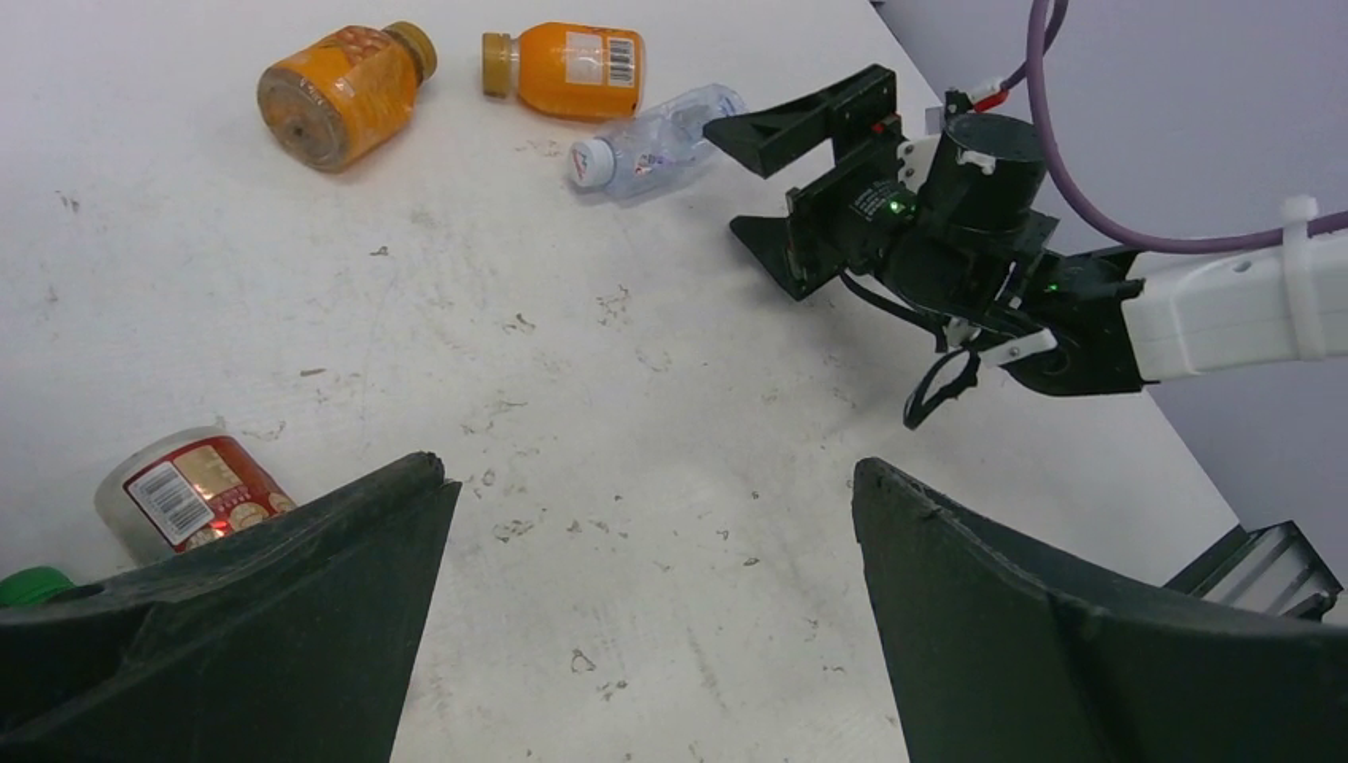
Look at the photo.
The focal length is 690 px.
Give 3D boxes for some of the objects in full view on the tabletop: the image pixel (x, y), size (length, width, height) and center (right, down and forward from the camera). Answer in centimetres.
1. orange plastic bottle: [334, 100], [11.7, 6.1, 6.3], [-19.2, -17.9, 43.6] cm

